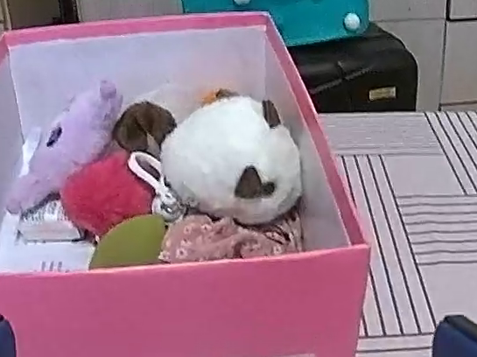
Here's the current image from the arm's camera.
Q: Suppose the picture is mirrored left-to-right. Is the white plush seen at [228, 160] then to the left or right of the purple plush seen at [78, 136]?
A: left
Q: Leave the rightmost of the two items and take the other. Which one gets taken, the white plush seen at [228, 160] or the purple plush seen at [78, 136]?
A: the purple plush
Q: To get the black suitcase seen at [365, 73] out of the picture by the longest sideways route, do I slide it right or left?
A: left
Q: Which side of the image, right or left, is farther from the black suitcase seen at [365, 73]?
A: left
